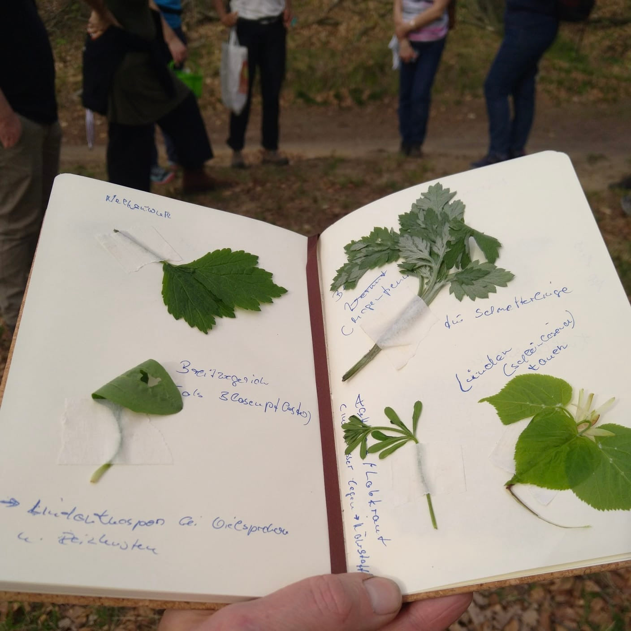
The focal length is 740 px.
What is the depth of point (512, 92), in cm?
397.5
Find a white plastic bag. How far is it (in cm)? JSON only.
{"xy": [234, 74], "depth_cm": 422.1}
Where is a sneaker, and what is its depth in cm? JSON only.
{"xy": [489, 160], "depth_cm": 413.2}
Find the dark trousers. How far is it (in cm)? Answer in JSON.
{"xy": [516, 80], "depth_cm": 386.6}
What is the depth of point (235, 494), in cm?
180.5
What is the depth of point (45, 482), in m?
1.731
